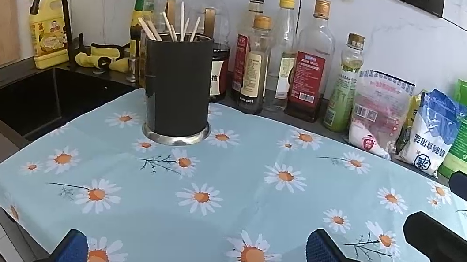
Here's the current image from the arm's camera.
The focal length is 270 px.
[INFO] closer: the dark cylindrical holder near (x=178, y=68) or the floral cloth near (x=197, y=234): The floral cloth
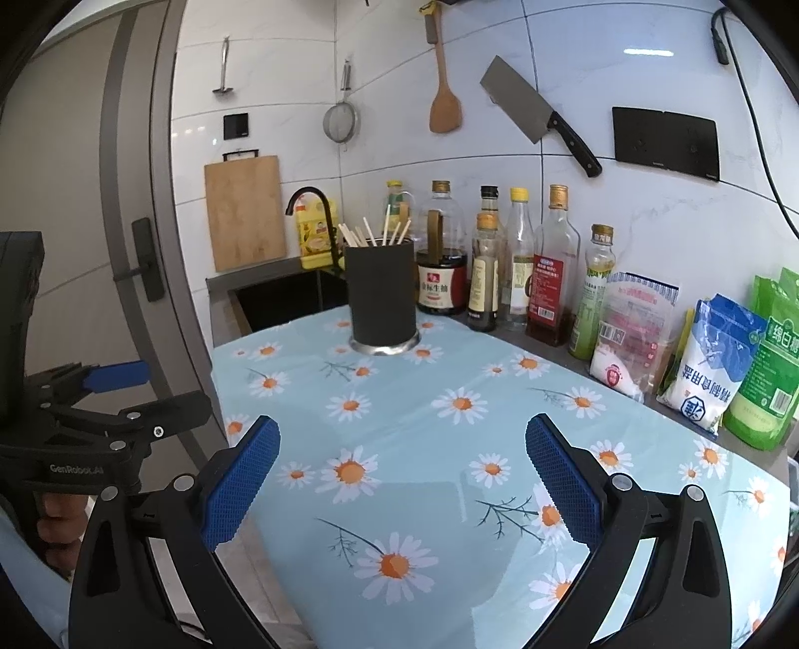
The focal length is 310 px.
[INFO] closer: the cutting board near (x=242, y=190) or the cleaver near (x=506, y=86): The cleaver
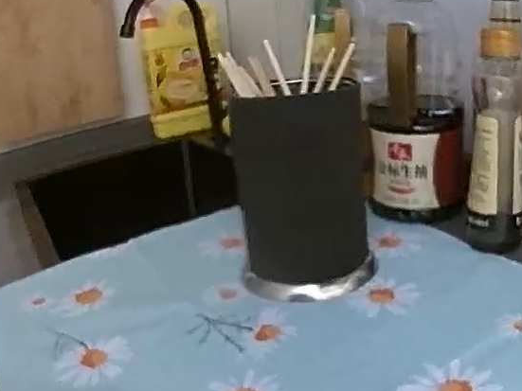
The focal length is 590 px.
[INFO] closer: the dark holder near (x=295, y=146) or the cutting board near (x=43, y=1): The dark holder
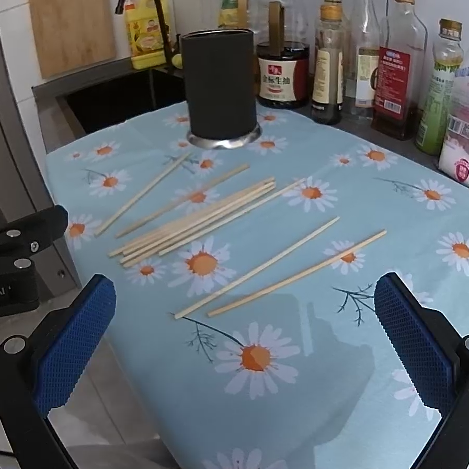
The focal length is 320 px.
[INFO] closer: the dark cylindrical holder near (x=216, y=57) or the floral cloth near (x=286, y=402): The floral cloth
